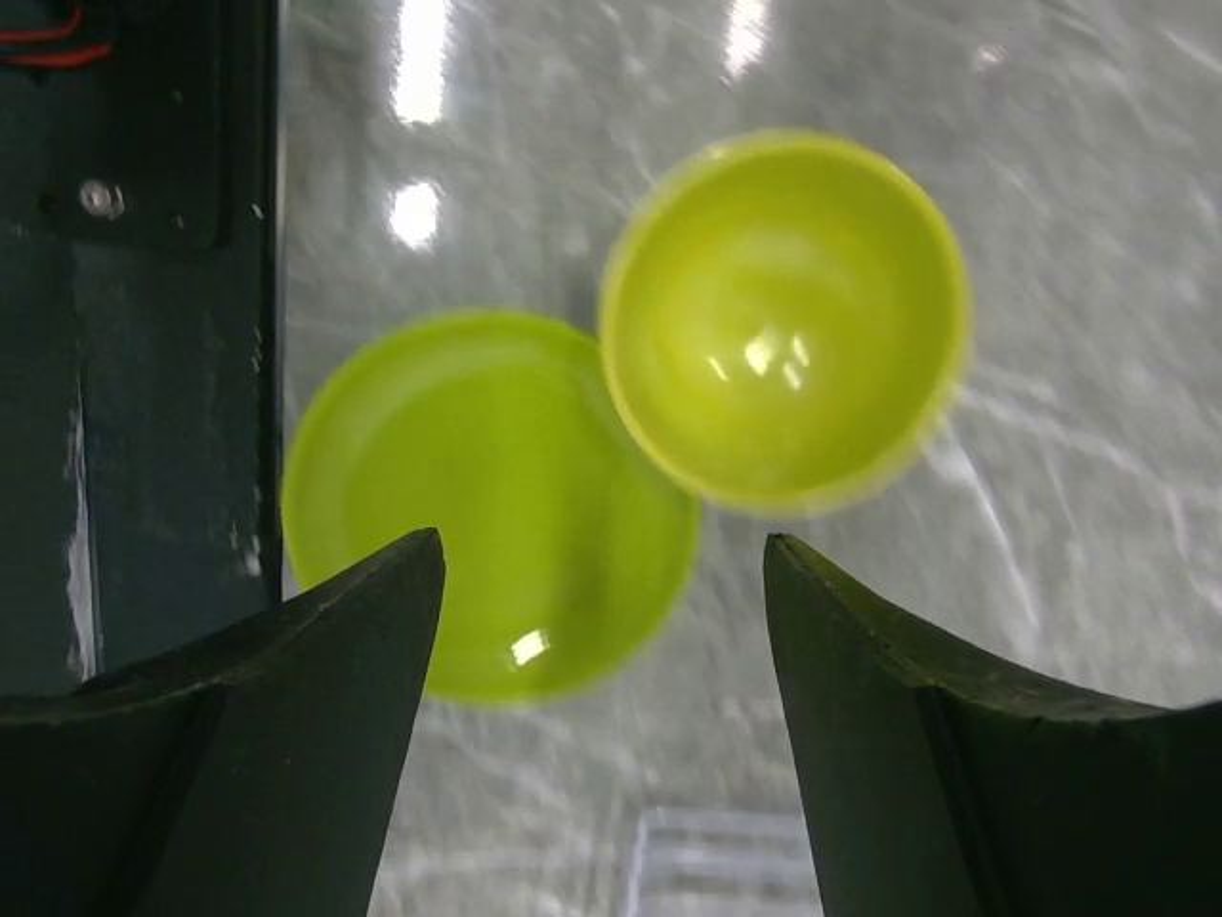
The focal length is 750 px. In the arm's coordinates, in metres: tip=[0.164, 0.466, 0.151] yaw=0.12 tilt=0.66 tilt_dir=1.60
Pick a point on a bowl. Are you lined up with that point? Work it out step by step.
Bowl: pixel (787, 304)
Where the gripper would land if lowered straight down: (589, 426)
Error right in the image ≈ 0.069 m
Error up in the image ≈ 0.045 m
Image right, in the arm's axes = (cos(yaw), sin(yaw)) = (cos(0.12), sin(0.12)) = (0.993, 0.120)
Image up, in the arm's axes = (-sin(yaw), cos(yaw)) = (-0.120, 0.993)
Move = error right × image right + error up × image up = 0.069 × (0.993, 0.120) + 0.045 × (-0.120, 0.993) = (0.063, 0.053) m
New position = tip + move = (0.164, 0.466) + (0.063, 0.053) = (0.227, 0.519) m
Distance to move = √(0.063² + 0.053²) = 0.082 m
Lined up (within 0.02 m)? 0.082 ≥ 0.02, so no
